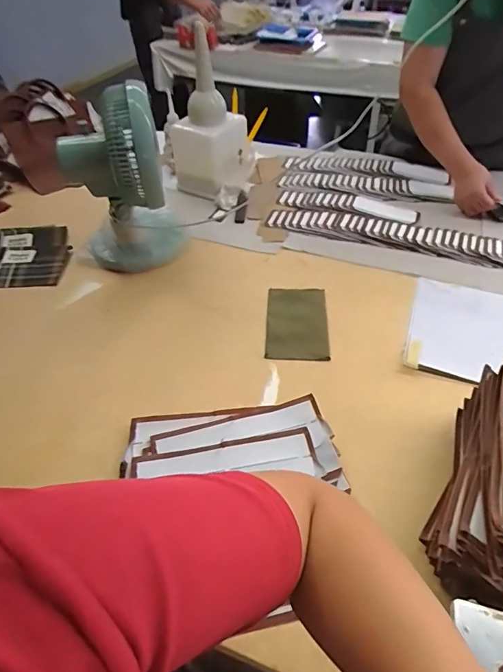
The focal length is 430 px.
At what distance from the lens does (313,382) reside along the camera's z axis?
68.9 cm

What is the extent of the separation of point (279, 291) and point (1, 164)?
0.953 metres

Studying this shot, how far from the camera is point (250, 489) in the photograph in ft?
0.838

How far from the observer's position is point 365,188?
1138mm

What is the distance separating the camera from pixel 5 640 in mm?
143

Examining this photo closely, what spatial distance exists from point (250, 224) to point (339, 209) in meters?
0.219

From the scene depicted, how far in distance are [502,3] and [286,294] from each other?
2.429 feet

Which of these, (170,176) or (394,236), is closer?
(394,236)

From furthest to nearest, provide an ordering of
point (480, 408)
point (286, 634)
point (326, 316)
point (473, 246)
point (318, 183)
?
point (318, 183) → point (473, 246) → point (326, 316) → point (480, 408) → point (286, 634)

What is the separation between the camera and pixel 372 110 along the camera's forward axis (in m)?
2.374

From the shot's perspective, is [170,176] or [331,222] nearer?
[331,222]

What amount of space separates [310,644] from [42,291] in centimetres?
81.5

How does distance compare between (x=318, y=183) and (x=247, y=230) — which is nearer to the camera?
(x=247, y=230)

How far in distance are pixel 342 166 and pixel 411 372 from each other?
772mm

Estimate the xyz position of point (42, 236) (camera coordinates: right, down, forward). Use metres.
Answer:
(-0.491, -0.234, 1.035)

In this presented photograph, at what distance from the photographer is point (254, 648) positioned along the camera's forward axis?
427 millimetres

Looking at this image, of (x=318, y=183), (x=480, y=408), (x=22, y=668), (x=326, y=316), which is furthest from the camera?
(x=318, y=183)

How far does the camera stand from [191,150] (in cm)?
115.9

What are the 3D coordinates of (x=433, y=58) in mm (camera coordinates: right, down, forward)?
(420, -637, 979)

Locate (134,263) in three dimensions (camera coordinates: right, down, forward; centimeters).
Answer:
(-24.5, -15.2, 91.9)

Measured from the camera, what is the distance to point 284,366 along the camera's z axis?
2.337ft

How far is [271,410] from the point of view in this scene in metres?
0.619
